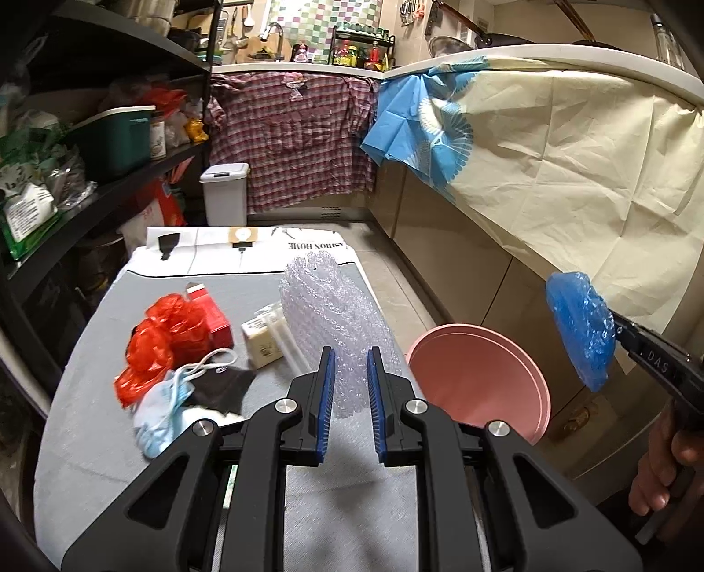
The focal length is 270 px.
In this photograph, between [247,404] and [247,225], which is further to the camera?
[247,225]

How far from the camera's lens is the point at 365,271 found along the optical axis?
1075 mm

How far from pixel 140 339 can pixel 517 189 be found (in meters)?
0.59

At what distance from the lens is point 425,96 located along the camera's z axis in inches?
26.66

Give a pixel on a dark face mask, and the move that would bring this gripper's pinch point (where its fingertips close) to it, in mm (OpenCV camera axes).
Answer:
(219, 387), offset (-126, 61, 92)

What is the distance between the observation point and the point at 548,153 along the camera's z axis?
13.14 inches

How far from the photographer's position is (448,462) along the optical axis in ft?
0.17

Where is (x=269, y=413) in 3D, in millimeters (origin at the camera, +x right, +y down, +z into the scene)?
(-25, 38, 72)

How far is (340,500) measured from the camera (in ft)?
0.57

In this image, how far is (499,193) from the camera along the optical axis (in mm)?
447

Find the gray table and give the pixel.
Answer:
(88, 440)

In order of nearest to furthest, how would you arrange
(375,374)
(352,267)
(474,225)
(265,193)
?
(375,374), (352,267), (474,225), (265,193)

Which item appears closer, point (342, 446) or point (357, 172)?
point (342, 446)

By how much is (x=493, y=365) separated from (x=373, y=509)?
1.187 feet

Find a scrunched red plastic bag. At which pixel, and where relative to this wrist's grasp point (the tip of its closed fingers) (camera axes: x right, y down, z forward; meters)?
(154, 347), offset (-0.181, 0.021, 0.064)

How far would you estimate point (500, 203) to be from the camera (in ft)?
1.46

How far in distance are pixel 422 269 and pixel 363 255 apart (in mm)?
349

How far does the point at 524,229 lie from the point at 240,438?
0.48m

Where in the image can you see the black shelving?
(125, 188)

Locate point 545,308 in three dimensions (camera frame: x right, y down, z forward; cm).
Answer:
(35.9, 4.1, 41.0)

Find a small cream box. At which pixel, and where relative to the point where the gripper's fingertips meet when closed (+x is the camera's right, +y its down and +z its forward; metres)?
(261,343), offset (-0.095, 0.025, 0.137)

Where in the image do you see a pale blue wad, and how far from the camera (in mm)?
(156, 417), 153 mm

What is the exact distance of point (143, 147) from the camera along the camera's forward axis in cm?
47.8
